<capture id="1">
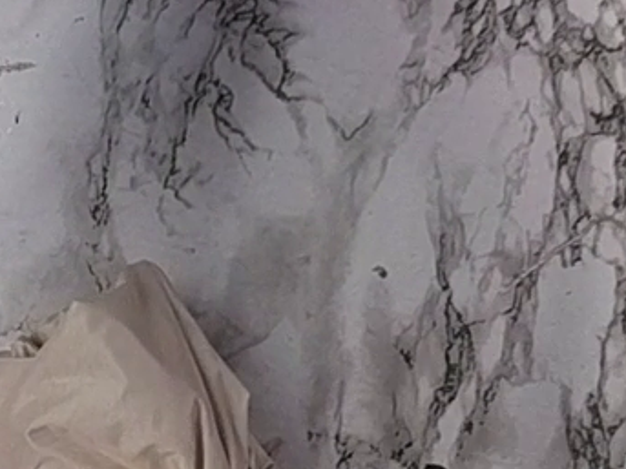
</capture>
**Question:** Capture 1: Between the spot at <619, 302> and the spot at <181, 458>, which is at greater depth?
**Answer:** the spot at <619, 302>

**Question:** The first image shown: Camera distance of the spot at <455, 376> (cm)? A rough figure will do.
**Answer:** 22 centimetres

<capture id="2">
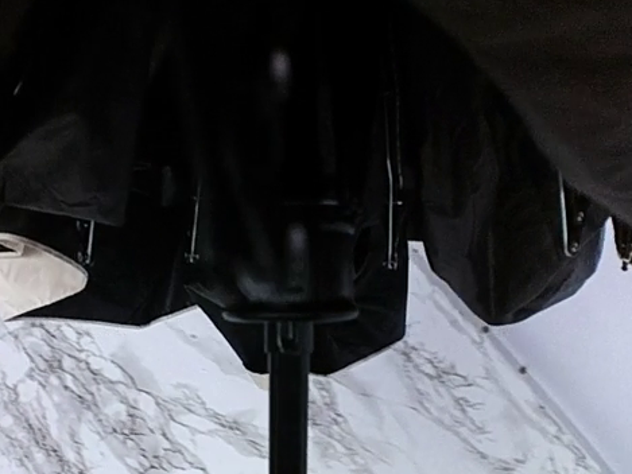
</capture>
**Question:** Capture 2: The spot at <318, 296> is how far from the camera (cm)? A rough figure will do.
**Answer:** 8 centimetres

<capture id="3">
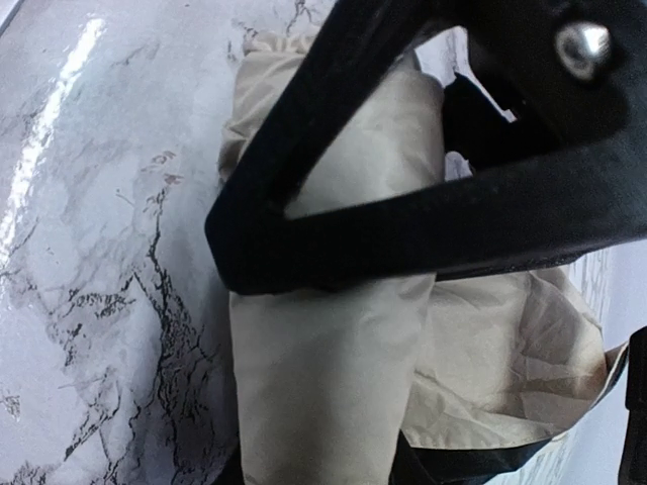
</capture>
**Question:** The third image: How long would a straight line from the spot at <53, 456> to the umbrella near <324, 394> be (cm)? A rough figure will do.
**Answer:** 8 centimetres

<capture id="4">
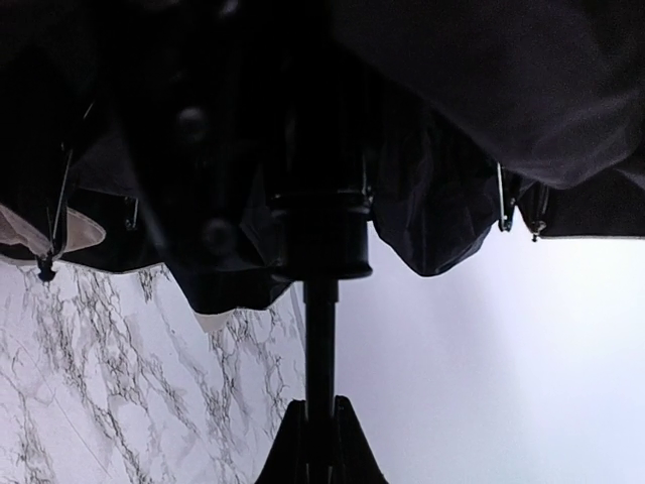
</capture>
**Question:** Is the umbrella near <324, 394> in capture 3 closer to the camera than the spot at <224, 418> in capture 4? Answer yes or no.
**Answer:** yes

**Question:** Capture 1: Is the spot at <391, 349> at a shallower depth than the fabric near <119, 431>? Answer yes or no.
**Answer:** no

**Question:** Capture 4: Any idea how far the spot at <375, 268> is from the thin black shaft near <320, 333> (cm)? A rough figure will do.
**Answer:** 57 centimetres

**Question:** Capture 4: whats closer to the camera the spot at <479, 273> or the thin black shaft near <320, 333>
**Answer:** the thin black shaft near <320, 333>

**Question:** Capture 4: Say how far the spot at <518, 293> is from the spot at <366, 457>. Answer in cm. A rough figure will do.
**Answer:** 52 centimetres

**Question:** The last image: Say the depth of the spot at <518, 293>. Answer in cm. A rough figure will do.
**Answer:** 48 centimetres

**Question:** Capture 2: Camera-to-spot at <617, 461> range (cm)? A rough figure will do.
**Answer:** 44 centimetres

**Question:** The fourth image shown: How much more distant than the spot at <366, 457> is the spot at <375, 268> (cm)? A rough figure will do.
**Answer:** 58 centimetres

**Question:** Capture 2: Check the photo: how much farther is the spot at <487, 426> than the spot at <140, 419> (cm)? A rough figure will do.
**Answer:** 10 centimetres

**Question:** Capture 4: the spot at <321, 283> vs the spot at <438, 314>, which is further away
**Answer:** the spot at <438, 314>

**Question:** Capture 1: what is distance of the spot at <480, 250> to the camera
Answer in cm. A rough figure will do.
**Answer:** 24 centimetres

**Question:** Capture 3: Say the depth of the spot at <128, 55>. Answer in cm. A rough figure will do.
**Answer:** 8 centimetres

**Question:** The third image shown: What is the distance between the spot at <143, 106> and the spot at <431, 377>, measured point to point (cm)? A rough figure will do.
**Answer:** 15 centimetres

